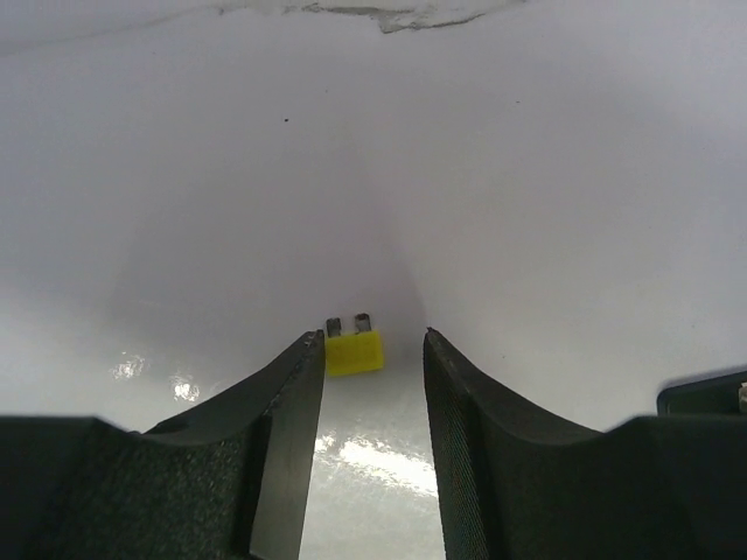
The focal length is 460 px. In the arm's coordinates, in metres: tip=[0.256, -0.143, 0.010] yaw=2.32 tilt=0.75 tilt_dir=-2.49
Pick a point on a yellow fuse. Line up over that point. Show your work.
Yellow fuse: at (351, 352)
Spot straight below the gripper: (354, 334)
Offset right in the image ≈ -0.001 m
Offset up in the image ≈ -0.007 m
Image right, in the arm's axes = (cos(yaw), sin(yaw)) = (cos(2.32), sin(2.32)) = (-0.681, 0.732)
Image up, in the arm's axes = (-sin(yaw), cos(yaw)) = (-0.732, -0.681)
Move = offset right × image right + offset up × image up = -0.001 × (-0.681, 0.732) + (-0.007) × (-0.732, -0.681) = (0.006, 0.004) m
New position = tip + move = (0.256, -0.143) + (0.006, 0.004) = (0.262, -0.139) m
Distance to move = √(0.006² + 0.004²) = 0.007 m
Already lined up (within 0.02 m)? 0.007 < 0.02, so yes
